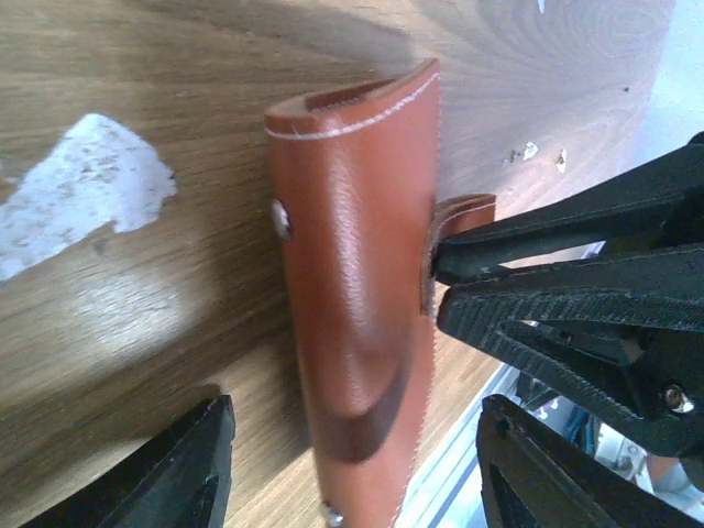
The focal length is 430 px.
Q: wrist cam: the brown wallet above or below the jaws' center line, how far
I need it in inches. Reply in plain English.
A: Approximately 1.8 inches up.
